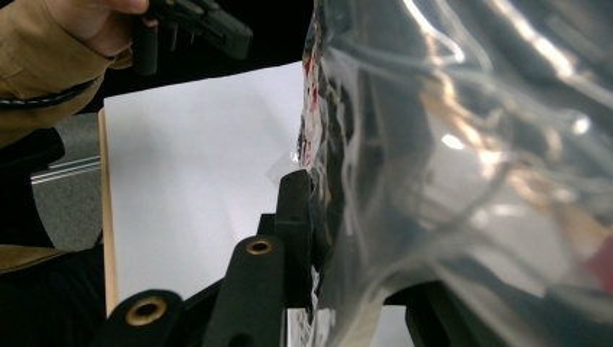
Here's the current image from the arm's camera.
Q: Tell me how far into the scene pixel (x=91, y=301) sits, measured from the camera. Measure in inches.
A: The depth is 14.8 in.
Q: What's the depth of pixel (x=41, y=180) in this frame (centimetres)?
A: It's roughly 125.6 cm from the lens.
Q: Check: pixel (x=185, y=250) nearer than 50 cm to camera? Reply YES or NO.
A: YES
